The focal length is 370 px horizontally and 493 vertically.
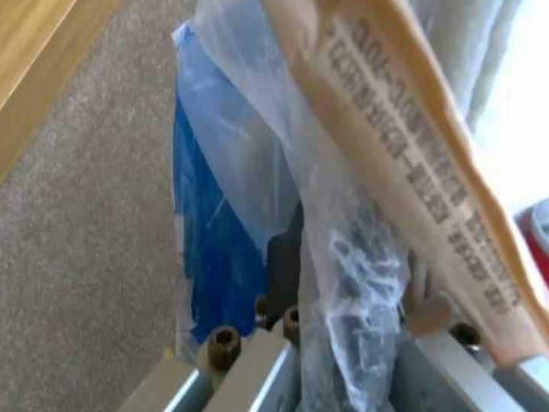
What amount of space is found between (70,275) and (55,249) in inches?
1.02

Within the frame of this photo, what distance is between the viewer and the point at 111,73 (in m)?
0.45

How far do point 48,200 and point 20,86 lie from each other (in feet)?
0.34

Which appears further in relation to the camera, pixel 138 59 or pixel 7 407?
pixel 138 59

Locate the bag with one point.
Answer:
[349,297]

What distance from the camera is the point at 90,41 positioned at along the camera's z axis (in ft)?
1.42

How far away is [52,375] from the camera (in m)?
0.38

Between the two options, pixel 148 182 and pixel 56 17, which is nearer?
pixel 56 17

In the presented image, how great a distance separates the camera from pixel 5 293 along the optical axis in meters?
0.37

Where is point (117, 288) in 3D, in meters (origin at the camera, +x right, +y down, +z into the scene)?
(-0.176, 0.070, 0.414)

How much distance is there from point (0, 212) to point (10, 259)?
0.04 metres

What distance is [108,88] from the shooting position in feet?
1.45

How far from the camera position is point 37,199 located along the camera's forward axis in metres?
0.40

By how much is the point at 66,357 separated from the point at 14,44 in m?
0.23

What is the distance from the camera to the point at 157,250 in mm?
441

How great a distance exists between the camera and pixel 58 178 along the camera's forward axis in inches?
16.04

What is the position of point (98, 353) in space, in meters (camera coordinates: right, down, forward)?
(-0.191, 0.121, 0.396)
